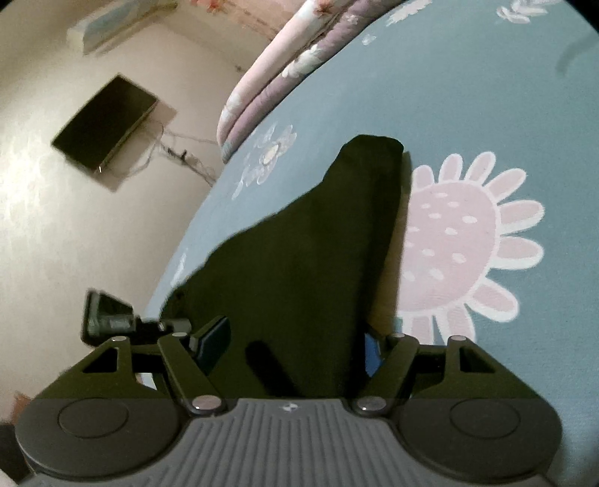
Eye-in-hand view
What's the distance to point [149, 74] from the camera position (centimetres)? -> roughly 156 centimetres
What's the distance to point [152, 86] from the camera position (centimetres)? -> roughly 157 centimetres
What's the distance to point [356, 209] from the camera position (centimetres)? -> roughly 16 centimetres
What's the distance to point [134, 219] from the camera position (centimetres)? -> roughly 146 centimetres
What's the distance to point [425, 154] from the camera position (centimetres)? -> roughly 17 centimetres
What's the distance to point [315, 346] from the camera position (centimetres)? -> roughly 13 centimetres
